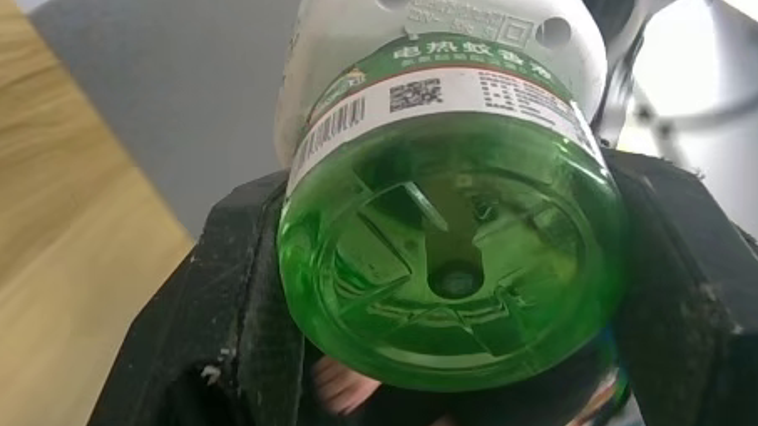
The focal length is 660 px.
> Would you mind estimating how wide the green translucent liquid bottle at column 452, row 223 is? Report lengths in m.
0.039 metres
> Depth of the green translucent liquid bottle at column 452, row 223 from the viewer? Report lengths in m.
0.077 metres
